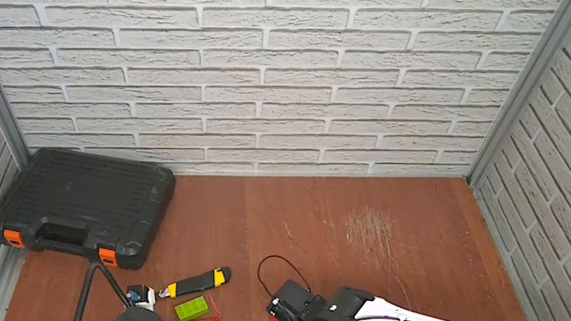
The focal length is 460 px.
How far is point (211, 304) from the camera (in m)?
0.987
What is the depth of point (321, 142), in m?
1.199
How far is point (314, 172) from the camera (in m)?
1.261
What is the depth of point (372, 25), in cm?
95.4
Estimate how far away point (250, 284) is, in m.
1.026
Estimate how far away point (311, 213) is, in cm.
115.8
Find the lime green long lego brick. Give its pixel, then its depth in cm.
(191, 309), 96.9 cm
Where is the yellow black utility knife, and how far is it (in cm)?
(217, 277), 102.3 cm
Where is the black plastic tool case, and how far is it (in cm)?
(113, 211), 105.7 cm
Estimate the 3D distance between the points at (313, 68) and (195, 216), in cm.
44.0
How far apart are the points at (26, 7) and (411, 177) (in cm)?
100.2
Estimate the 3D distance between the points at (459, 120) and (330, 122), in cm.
31.6
